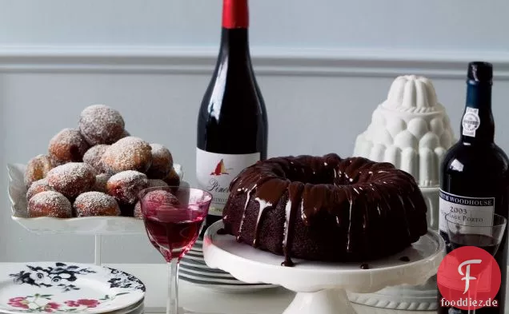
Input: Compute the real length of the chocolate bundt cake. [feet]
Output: Based on the photo, the length of the chocolate bundt cake is estimated at 0.7 ft.
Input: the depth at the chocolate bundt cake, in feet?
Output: In this image, the depth of the chocolate bundt cake is roughly 4.3 ft.
